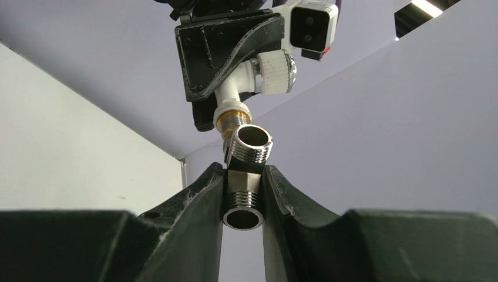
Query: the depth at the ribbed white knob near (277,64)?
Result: ~0.211 meters
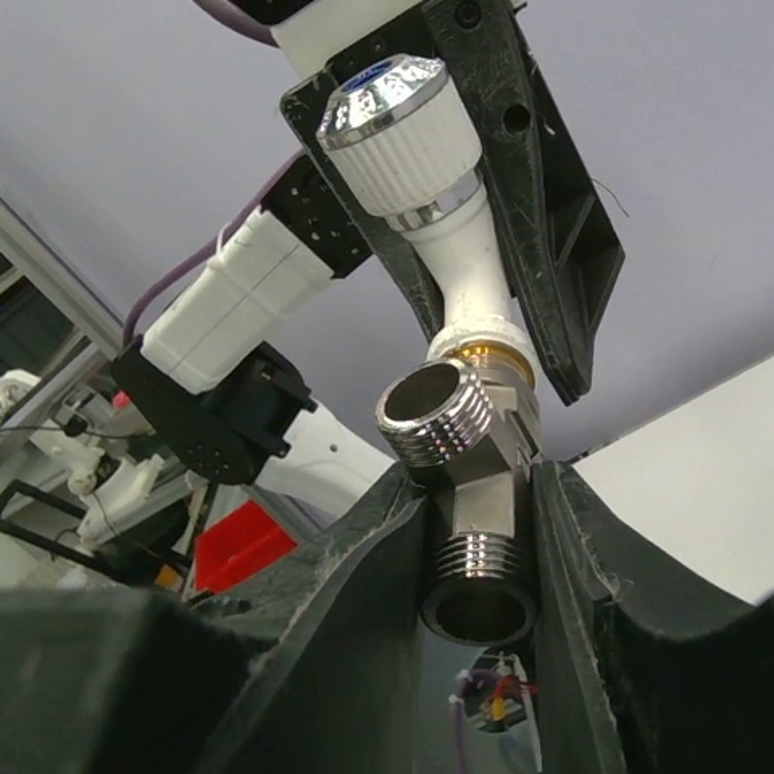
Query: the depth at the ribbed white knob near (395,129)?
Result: ~0.169 meters
